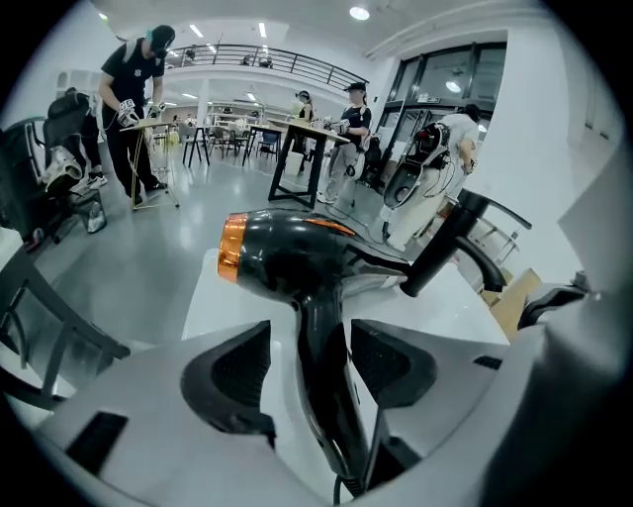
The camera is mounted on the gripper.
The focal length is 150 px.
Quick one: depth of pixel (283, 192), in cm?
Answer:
About 173.3 cm.
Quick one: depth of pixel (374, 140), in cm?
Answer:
About 334.4 cm.
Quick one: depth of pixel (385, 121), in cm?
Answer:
About 346.7 cm.
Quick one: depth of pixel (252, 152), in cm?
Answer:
About 377.8 cm.
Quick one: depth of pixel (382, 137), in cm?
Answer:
About 360.2 cm.
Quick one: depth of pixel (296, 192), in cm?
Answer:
About 169.9 cm.
